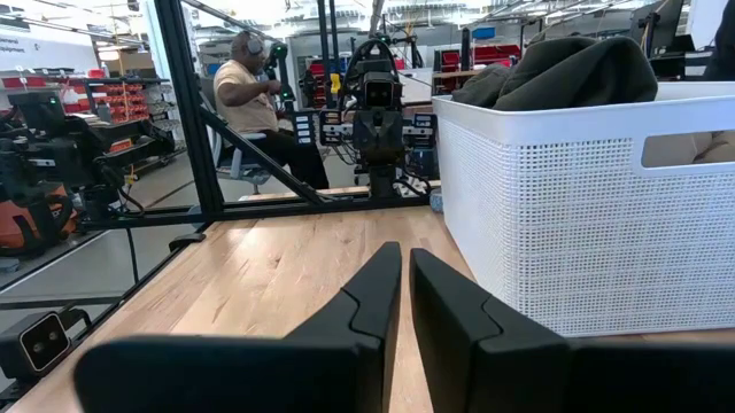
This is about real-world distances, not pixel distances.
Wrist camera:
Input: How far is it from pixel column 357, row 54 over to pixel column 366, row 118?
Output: About 5.4in.
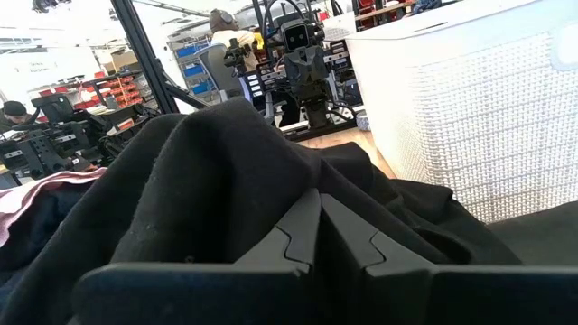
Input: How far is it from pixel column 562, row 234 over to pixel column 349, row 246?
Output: About 9.6in.
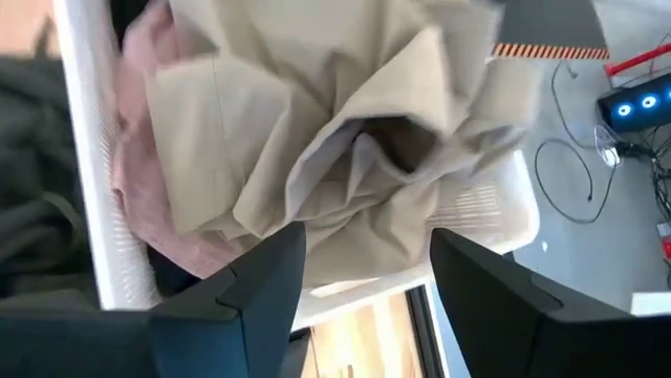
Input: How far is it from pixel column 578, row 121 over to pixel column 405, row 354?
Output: About 87.4in.
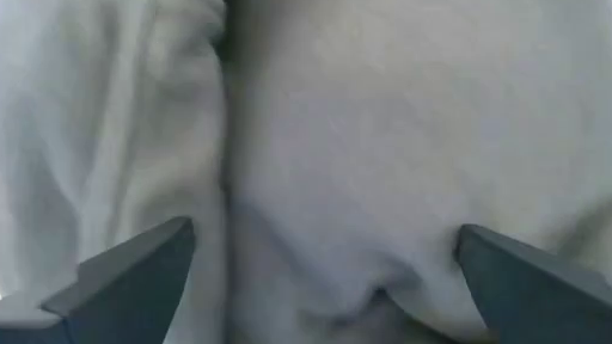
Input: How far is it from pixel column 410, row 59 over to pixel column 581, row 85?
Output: About 2.0in.
